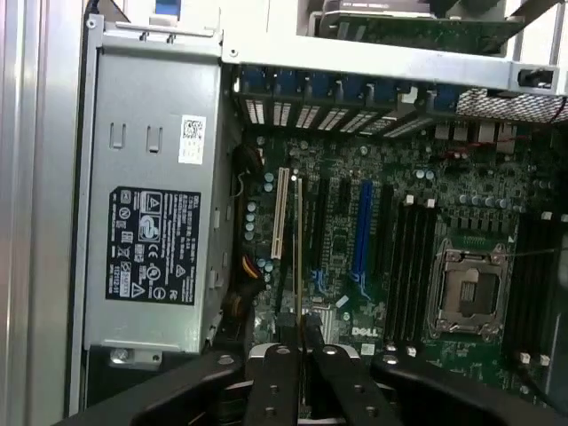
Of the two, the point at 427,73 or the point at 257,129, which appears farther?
the point at 257,129

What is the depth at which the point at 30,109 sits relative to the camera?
340mm

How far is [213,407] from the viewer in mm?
94

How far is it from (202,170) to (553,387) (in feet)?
1.343

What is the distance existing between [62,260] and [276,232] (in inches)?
8.57

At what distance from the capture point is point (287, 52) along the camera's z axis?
0.609ft

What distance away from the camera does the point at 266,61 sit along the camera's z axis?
0.186 m

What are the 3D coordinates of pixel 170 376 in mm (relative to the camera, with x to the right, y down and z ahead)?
(-29, 41, 89)

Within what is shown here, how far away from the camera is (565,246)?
13.90 inches

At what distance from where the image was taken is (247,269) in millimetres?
312

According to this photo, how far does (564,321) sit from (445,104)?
278 mm

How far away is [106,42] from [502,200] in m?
0.356

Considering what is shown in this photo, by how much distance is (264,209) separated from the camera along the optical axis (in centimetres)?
34.2

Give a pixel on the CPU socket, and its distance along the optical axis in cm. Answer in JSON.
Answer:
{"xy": [467, 292], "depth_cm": 35.3}

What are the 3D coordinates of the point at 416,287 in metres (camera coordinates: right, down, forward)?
(0.134, 0.071, 0.350)

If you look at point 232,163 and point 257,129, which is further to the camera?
point 257,129

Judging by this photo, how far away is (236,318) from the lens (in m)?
0.276

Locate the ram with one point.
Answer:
[299, 258]

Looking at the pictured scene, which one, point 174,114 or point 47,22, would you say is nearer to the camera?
point 174,114
